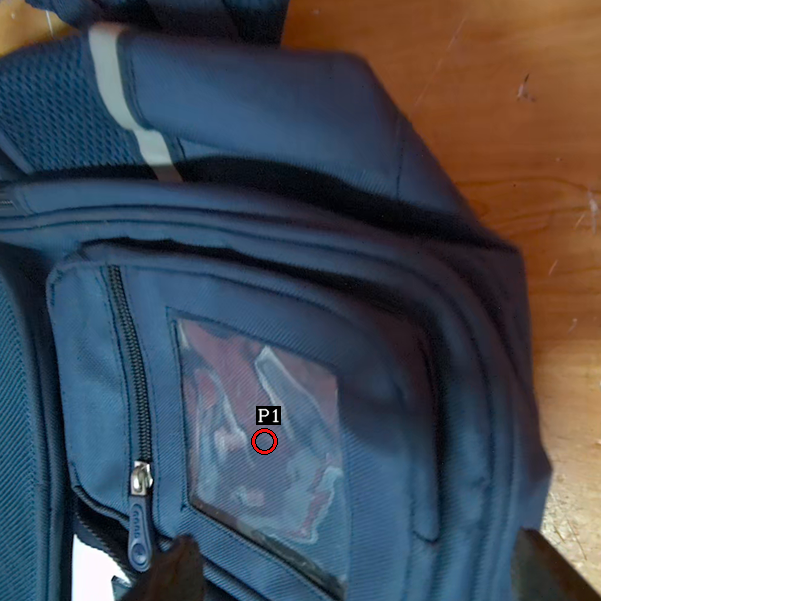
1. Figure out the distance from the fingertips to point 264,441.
About 6.3 centimeters.
